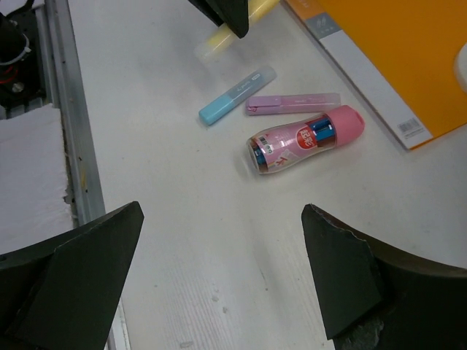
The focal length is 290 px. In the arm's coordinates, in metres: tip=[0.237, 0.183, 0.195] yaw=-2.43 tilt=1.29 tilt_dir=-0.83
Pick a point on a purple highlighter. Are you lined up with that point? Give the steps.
Purple highlighter: pixel (315, 102)
Spot straight below the gripper: (244, 258)
Error right in the picture ≈ 0.092 m
Error up in the picture ≈ 0.182 m
Picture right, in the arm's axes = (cos(yaw), sin(yaw)) = (cos(-2.43), sin(-2.43)) = (-0.757, -0.653)
Picture up, in the arm's axes = (-sin(yaw), cos(yaw)) = (0.653, -0.757)
Move = error right · picture right + error up · picture up = 0.092 · (-0.757, -0.653) + 0.182 · (0.653, -0.757) = (0.049, -0.198) m
Target = tip + move = (0.237, 0.183) + (0.049, -0.198) = (0.286, -0.015) m
Distance to move = √(0.049² + (-0.198)²) = 0.204 m
Lined up (within 0.02 m)? 0.204 ≥ 0.02, so no
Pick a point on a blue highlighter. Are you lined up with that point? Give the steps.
Blue highlighter: pixel (258, 79)
Spot straight below the gripper: (244, 258)
Error right in the picture ≈ 0.024 m
Error up in the picture ≈ 0.228 m
Picture right, in the arm's axes = (cos(yaw), sin(yaw)) = (cos(-2.43), sin(-2.43)) = (-0.757, -0.653)
Picture up, in the arm's axes = (-sin(yaw), cos(yaw)) = (0.653, -0.757)
Move = error right · picture right + error up · picture up = 0.024 · (-0.757, -0.653) + 0.228 · (0.653, -0.757) = (0.131, -0.188) m
Target = tip + move = (0.237, 0.183) + (0.131, -0.188) = (0.368, -0.005) m
Distance to move = √(0.131² + (-0.188)²) = 0.229 m
Lined up (within 0.02 m)? 0.229 ≥ 0.02, so no
